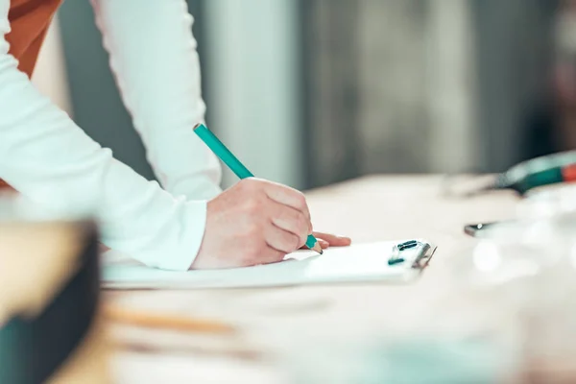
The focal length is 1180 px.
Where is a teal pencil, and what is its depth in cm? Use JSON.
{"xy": [237, 167], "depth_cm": 112.2}
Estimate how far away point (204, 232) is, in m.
1.02
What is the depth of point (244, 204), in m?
1.04
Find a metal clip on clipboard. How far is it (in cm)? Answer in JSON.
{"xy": [412, 254], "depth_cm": 97.4}
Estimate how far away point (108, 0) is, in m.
1.35
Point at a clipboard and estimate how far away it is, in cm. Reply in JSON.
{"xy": [283, 271], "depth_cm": 97.6}
